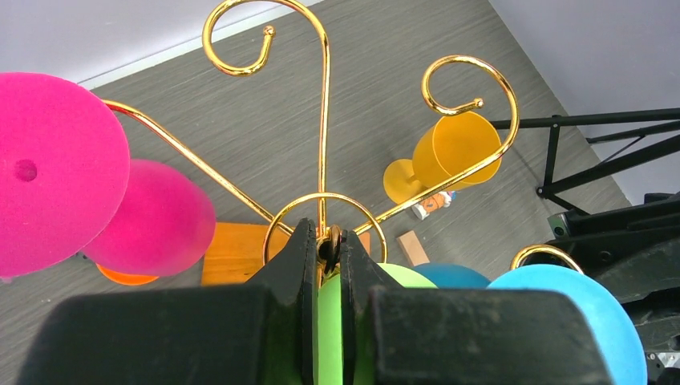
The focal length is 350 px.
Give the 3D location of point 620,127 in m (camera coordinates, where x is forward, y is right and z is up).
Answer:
(0.573, 0.469, 0.111)

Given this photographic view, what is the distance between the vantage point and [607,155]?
619 millimetres

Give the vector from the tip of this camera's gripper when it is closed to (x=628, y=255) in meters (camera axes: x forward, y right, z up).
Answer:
(0.024, 0.149, -0.013)

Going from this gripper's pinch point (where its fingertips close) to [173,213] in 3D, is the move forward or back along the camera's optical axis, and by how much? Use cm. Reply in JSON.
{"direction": "forward", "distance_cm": 6.0}

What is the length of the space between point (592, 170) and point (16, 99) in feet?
1.995

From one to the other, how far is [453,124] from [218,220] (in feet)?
1.050

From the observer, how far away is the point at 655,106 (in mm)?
541

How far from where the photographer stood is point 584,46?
578 millimetres

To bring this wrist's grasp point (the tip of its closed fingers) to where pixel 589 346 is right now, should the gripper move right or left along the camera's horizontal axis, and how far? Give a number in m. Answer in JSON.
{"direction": "right", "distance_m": 0.026}

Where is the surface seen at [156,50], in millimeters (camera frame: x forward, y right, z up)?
(493, -263, 205)

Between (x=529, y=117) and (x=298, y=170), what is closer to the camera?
(x=298, y=170)

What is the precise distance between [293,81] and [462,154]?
275 mm

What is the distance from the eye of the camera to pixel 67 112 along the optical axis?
0.430ft

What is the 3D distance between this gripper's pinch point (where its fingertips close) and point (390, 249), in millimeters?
363

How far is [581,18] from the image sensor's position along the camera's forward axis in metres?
0.563

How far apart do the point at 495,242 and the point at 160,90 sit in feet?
1.787

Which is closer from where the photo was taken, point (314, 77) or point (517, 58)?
point (314, 77)

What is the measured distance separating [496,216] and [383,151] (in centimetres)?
20.9

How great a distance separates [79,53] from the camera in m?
0.437

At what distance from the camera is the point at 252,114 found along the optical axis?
50.3 cm

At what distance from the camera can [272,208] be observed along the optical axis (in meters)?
0.478

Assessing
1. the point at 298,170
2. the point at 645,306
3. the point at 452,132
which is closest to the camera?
the point at 645,306

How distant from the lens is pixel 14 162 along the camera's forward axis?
124mm

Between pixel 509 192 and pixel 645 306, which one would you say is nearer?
pixel 645 306

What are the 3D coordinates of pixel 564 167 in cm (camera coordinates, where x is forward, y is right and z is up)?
(60.2, 39.4, 4.6)

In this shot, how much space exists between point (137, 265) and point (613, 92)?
720 mm

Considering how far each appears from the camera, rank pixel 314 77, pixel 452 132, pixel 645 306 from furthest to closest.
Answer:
1. pixel 314 77
2. pixel 452 132
3. pixel 645 306
